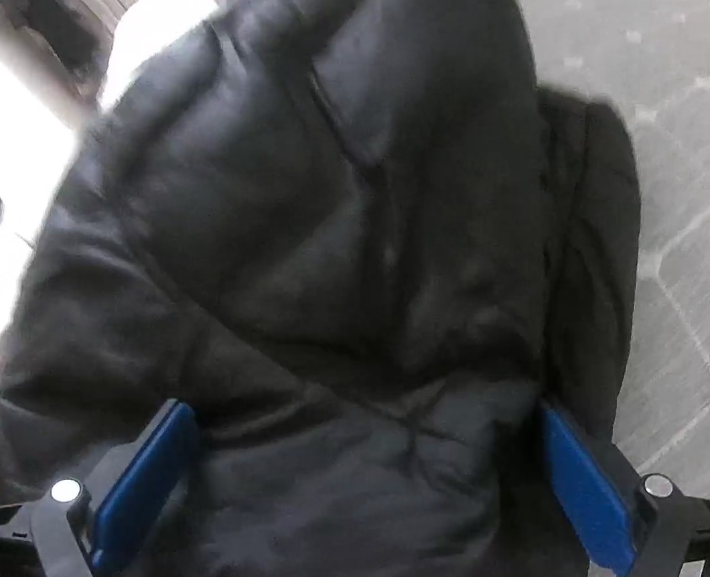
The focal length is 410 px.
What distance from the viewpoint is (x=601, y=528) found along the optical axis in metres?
0.063

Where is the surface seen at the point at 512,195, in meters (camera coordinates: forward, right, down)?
(0.106, 0.043, -0.026)

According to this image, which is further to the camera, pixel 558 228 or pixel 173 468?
pixel 558 228

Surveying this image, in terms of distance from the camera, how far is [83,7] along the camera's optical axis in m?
1.357

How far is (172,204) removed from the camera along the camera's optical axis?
11.6cm

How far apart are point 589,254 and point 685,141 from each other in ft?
0.369

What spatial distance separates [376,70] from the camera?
108mm

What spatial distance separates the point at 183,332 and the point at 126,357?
0.070 feet

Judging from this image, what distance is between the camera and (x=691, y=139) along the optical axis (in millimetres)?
145

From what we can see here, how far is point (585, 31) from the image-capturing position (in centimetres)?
20.8

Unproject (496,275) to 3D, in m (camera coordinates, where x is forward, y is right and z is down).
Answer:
(0.106, 0.038, -0.003)

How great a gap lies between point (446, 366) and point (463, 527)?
44 millimetres

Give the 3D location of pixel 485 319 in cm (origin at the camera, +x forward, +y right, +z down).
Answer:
(10.5, 3.4, 0.8)

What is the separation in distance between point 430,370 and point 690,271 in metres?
0.119

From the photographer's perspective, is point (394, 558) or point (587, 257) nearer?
point (394, 558)

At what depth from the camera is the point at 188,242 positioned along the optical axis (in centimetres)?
11.6

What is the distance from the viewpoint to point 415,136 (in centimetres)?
10.7

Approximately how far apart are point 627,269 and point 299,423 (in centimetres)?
11.3

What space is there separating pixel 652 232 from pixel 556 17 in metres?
0.195

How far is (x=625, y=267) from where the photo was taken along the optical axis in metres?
0.113
